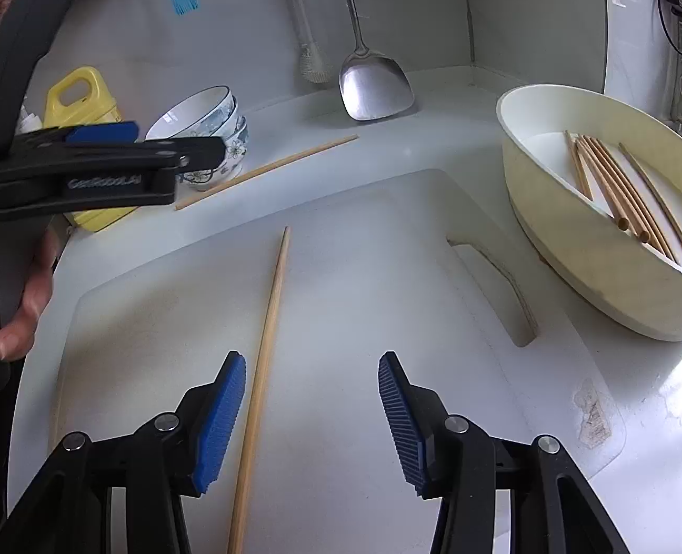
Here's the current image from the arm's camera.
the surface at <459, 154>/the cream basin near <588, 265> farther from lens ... The surface at <459, 154>.
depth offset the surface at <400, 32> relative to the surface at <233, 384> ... 291 mm.
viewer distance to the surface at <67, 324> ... 261 mm.
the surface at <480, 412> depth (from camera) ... 146 mm.
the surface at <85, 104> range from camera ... 256 mm.
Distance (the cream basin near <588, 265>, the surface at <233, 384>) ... 201 mm.
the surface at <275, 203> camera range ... 312 mm.
